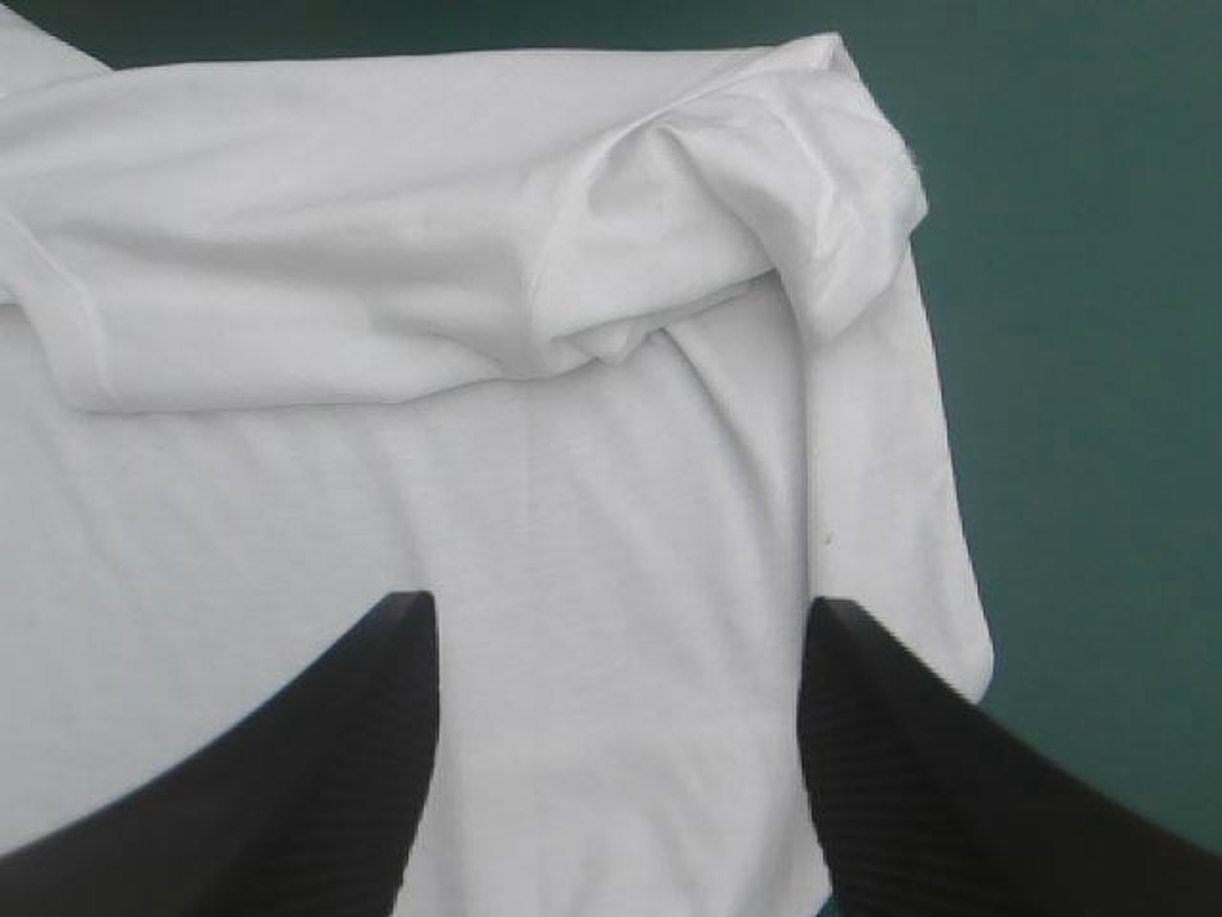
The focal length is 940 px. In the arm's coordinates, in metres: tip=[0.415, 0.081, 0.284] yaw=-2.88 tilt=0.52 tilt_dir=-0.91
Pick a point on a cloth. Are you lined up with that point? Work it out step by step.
Cloth: pixel (545, 339)
Going straight down, the gripper lands at: (735, 576)
Gap right in the picture ≈ -0.059 m
Gap up in the picture ≈ 0.075 m
Picture right, in the arm's axes = (cos(yaw), sin(yaw)) = (cos(-2.88), sin(-2.88)) = (-0.966, -0.259)
Picture up, in the arm's axes = (-sin(yaw), cos(yaw)) = (0.259, -0.966)
Move = gap right · picture right + gap up · picture up = -0.059 · (-0.966, -0.259) + 0.075 · (0.259, -0.966) = (0.076, -0.057) m
Target = tip + move = (0.415, 0.081) + (0.076, -0.057) = (0.491, 0.024) m
Distance to move = √(0.076² + (-0.057)²) = 0.095 m
Lined up (within 0.02 m)? 0.095 ≥ 0.02, so no
